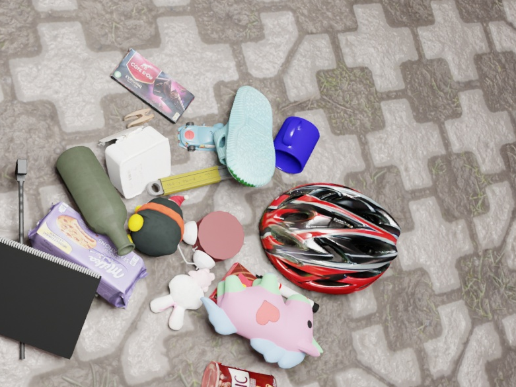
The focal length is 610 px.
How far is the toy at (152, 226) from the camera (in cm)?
108.5
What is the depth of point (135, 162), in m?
1.046
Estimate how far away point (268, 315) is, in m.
1.031
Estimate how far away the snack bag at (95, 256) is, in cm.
103.1
